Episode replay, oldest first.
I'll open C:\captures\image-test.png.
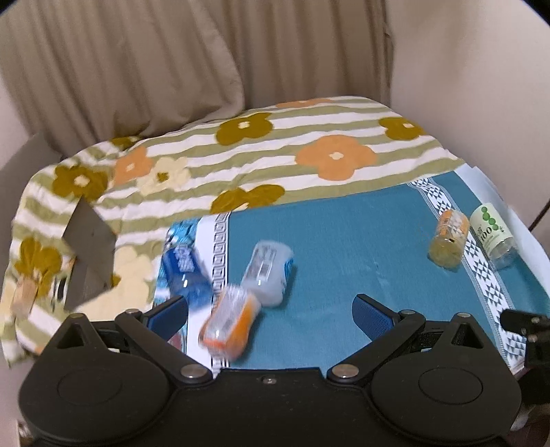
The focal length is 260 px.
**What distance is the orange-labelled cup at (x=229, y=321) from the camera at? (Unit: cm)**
approx. 29.3 cm

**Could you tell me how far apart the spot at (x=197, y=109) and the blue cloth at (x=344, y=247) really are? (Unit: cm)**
approx. 123.2 cm

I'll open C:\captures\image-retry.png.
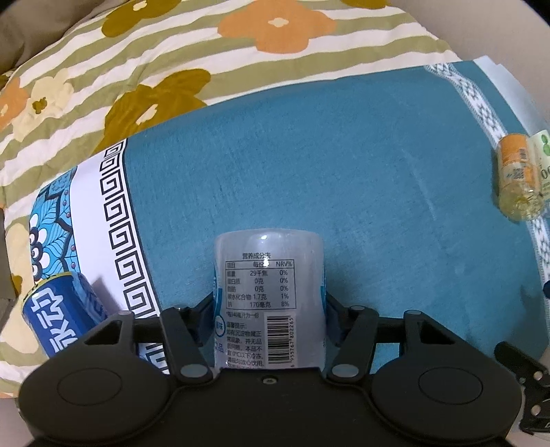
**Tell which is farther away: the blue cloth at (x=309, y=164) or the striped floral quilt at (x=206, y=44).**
the striped floral quilt

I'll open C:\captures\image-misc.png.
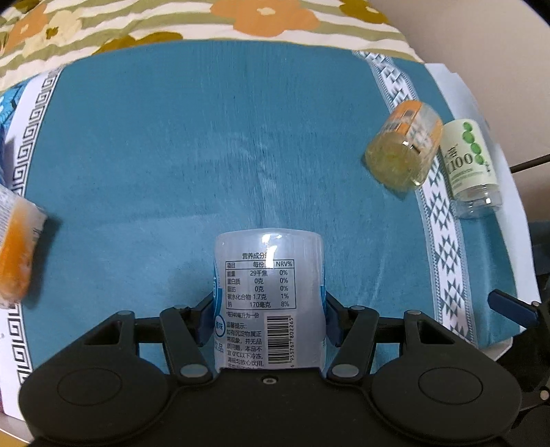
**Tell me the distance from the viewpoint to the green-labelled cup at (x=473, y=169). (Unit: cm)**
approx. 19.9 cm

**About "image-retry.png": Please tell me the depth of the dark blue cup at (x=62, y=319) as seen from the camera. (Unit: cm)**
approx. 10.9 cm

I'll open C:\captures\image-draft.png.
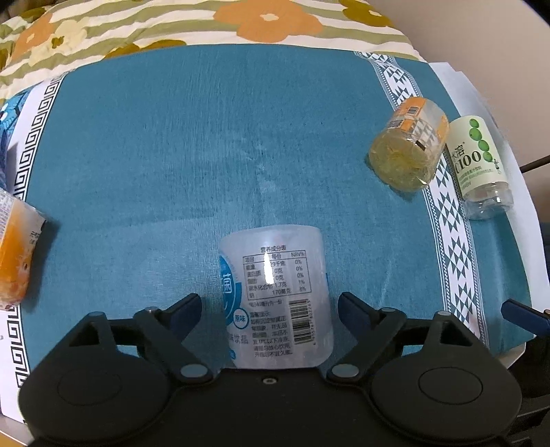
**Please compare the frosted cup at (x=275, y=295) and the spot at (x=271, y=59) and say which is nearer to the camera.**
the frosted cup at (x=275, y=295)

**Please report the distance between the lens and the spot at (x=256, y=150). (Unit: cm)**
approx. 20.0 cm

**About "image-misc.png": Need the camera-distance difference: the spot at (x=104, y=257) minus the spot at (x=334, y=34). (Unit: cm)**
approx. -33.7 cm

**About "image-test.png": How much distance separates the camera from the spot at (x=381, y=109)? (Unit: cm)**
approx. 108.4 cm

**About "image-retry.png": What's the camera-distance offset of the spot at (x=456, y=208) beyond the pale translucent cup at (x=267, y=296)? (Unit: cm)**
approx. 8.3 cm

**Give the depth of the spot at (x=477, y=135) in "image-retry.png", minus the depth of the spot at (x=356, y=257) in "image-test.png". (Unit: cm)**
-17.7 cm

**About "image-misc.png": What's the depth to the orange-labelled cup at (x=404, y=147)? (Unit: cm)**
approx. 17.4 cm

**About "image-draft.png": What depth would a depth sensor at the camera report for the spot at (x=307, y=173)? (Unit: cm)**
approx. 20.2 cm

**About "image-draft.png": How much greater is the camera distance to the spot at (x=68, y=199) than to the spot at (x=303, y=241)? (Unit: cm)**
approx. 4.2 cm

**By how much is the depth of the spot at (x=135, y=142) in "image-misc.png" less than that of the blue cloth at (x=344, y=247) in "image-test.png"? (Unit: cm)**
21.6 cm

